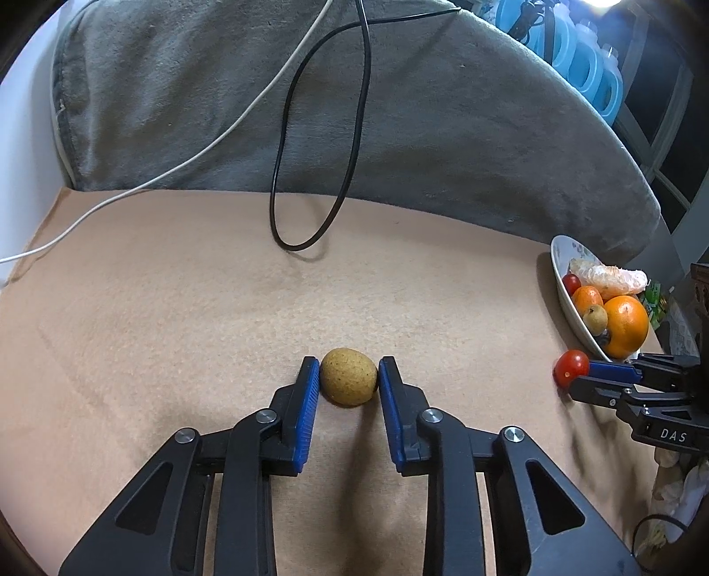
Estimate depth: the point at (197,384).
10.4 cm
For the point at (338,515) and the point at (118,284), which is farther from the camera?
The point at (118,284)
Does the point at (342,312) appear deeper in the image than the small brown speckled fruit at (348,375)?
Yes
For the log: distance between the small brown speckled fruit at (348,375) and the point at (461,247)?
16.3 cm
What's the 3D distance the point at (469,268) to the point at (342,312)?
11.8 cm
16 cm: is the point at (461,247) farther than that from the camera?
Yes
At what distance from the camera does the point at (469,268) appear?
20.2 cm
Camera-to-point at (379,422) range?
11.7 cm
